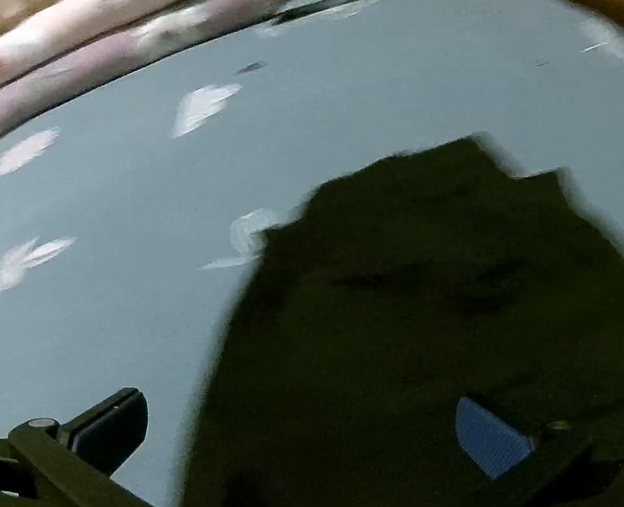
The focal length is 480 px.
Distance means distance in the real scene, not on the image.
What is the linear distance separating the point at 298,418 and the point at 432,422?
0.058m

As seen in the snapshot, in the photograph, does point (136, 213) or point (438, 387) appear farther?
point (136, 213)

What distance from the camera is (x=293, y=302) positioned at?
0.787ft

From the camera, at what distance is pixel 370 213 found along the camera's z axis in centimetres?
26.2

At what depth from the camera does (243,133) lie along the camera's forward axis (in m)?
0.479

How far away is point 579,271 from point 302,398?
13.9 cm

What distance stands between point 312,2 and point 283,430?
0.786 metres

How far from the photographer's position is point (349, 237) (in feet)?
0.836

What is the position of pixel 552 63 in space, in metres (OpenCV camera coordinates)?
(0.249, -0.201, 0.428)

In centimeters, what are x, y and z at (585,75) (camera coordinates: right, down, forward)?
(26.6, -17.8, 39.4)

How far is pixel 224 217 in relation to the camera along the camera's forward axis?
379mm

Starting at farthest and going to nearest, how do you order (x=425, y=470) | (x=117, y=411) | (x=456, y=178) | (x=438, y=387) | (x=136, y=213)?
(x=136, y=213)
(x=456, y=178)
(x=438, y=387)
(x=425, y=470)
(x=117, y=411)

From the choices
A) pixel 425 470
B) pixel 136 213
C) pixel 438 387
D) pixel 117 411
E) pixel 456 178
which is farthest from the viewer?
pixel 136 213

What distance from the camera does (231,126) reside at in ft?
1.642

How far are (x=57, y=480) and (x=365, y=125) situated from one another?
1.306 feet

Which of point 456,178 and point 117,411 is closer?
point 117,411

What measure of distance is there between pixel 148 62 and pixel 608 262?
0.914m

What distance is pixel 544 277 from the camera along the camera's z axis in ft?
0.669

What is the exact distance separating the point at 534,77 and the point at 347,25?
0.353 meters

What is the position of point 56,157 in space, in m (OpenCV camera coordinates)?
(-0.379, -0.148, 0.637)

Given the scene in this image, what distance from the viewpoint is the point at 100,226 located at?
1.413 feet

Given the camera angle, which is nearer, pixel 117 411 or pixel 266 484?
pixel 117 411

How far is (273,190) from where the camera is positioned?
0.386m
